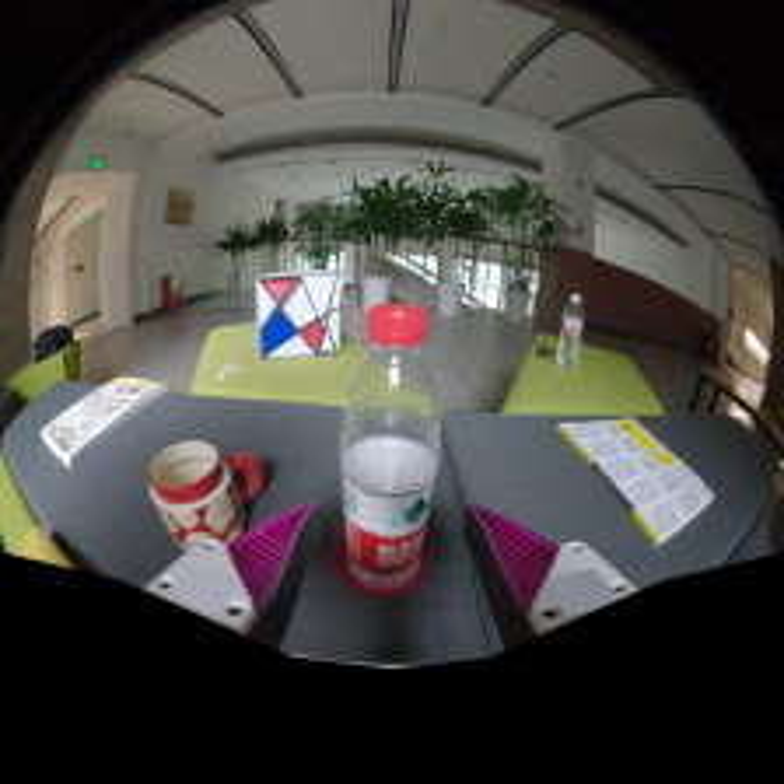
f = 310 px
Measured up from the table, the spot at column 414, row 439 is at 0.16 m.
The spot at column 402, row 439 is 0.17 m above the table.
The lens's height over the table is 0.26 m.
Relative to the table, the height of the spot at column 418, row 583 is 0.00 m.
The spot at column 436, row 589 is 0.00 m above the table.
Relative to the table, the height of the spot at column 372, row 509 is 0.11 m.
